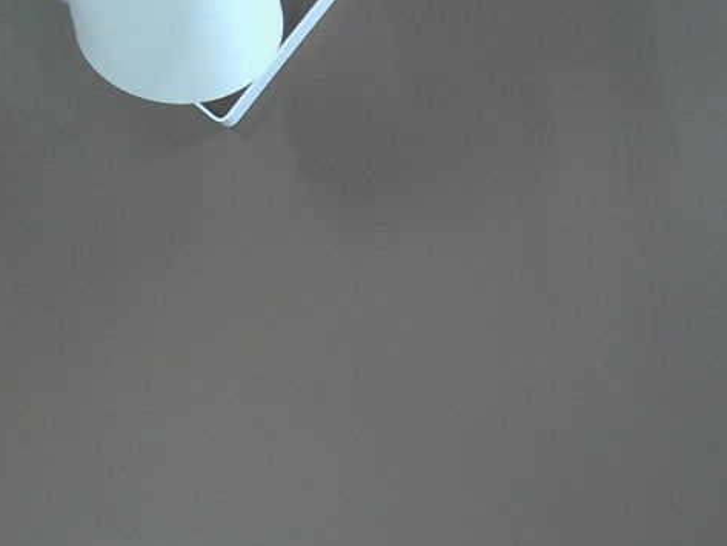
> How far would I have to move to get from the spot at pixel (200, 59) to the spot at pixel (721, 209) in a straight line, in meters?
~0.244 m
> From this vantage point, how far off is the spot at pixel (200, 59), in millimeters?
Estimated at 252 mm.
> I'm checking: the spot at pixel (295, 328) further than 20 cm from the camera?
yep
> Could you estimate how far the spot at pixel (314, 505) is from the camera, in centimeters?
It's 35.7 cm away.
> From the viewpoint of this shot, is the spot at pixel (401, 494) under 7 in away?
nope
